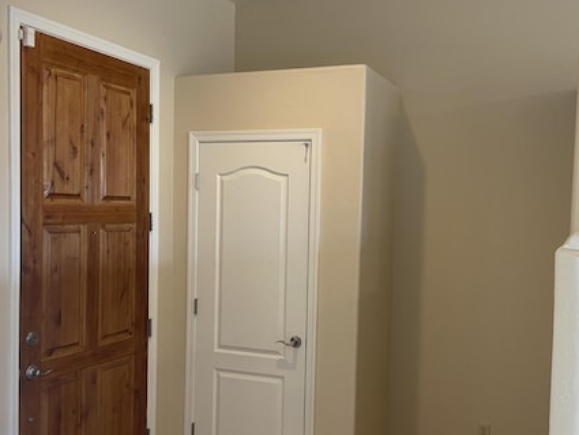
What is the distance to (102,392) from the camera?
325 centimetres

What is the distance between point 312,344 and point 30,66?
190cm

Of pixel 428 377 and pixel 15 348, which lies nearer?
pixel 15 348

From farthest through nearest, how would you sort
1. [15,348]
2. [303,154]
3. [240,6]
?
[240,6]
[303,154]
[15,348]

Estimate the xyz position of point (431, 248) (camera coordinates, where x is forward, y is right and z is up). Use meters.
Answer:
(3.84, 0.84, -0.19)

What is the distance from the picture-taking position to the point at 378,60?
12.9ft

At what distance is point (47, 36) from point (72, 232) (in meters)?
0.86

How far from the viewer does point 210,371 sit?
371cm

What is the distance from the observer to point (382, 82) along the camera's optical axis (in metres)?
3.59

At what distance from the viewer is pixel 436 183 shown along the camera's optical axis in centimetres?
382

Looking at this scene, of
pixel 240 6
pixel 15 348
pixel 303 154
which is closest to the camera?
pixel 15 348

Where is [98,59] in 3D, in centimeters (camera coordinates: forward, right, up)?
(316, -90, 74)

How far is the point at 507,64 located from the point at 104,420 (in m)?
2.86

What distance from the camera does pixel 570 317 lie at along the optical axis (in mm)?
1017

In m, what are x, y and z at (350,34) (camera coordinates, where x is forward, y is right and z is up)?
(4.01, 0.37, 1.11)

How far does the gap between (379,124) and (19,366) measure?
7.00 feet

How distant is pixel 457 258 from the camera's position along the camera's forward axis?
12.4 feet

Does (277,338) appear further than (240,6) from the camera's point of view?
No

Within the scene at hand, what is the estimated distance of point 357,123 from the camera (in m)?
3.33

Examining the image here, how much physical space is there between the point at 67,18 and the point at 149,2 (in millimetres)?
628

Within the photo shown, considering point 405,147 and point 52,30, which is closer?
point 52,30

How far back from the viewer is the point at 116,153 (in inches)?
129

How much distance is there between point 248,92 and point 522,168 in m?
1.57
